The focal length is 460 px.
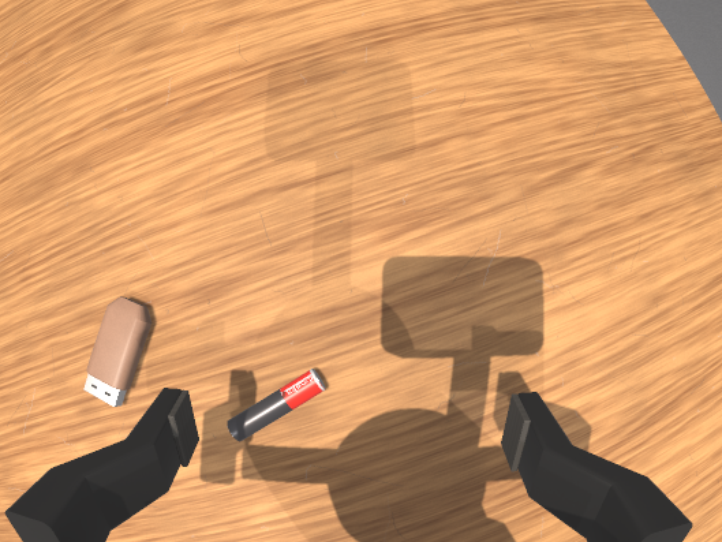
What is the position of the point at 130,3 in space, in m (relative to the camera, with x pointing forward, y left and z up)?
(0.233, 0.148, 0.173)

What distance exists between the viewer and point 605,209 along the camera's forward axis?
0.659 feet

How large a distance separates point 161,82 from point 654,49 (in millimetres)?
294

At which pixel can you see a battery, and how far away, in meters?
(276,406), 0.177 meters

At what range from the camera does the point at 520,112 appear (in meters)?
0.211

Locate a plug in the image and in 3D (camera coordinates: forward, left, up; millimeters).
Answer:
(118,350), at (180, 108, -35)

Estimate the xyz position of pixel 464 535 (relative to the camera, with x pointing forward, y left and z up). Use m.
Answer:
(0.175, -0.046, -0.117)

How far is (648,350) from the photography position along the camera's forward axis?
18.8cm

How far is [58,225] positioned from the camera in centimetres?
20.5

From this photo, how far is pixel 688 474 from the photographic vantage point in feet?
0.573

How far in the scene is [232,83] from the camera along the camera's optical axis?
0.217 meters

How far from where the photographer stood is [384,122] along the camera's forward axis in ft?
0.691

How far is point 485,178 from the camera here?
205mm

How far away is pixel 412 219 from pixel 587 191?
3.52 inches
